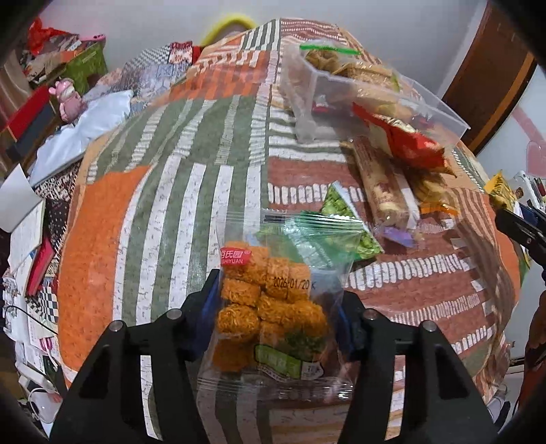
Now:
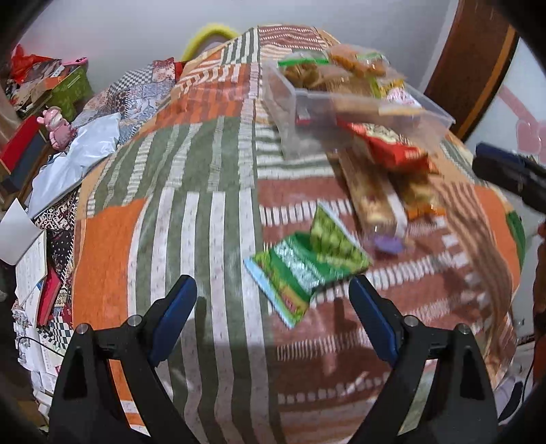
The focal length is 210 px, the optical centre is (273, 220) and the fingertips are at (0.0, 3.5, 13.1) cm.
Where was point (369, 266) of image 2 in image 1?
[379, 253]
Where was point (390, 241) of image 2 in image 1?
[400, 233]
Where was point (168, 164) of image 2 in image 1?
[177, 135]
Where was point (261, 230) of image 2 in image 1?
[267, 207]
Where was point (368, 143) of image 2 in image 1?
[386, 131]
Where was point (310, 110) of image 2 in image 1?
[328, 97]
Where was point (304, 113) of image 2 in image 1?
[321, 101]
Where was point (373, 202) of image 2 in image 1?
[386, 191]
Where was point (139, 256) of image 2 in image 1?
[135, 222]
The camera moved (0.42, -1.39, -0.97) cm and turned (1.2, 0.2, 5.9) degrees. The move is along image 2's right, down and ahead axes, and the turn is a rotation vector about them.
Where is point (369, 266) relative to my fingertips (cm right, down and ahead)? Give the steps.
In image 1: (379, 253)
Lens distortion: large, but it mostly cancels out here
Without the rotation = (379, 253) rotated by (-1.2, -0.2, -5.9) degrees = (381, 246)
Disparity in y = 246 - 266 = -20 px
Pixels from centre = 246 - 220 = 26 px
Depth = (focal length * move down - pixels from centre * move ahead) / disparity = (210 * (-1.39) - 26 * (-0.97)) / (-20) = (-291.9 - (-25.22)) / (-20) = -266.68 / (-20) = 13.3 cm
Right of the camera ≈ 6.6 cm
Down from the camera ≈ 3.2 cm
From the fingertips = (right, down, depth) - fingertips = (6.6, 3.2, 13.3) - (0.0, 3.5, 13.1) = (6.6, -0.3, 0.2) cm
If I closed now, would that point be between the fingertips? no
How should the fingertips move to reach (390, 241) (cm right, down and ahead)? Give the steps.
In image 1: (400, 233)
Lens distortion: too large to triangulate
Estimated depth ≈ 14.3 cm
Right of the camera ≈ 8.9 cm
Down from the camera ≈ 1.6 cm
From the fingertips = (right, down, depth) - fingertips = (8.9, 1.6, 14.3) - (0.0, 3.5, 13.1) = (8.9, -1.9, 1.2) cm
If I closed now, would that point be between the fingertips? no
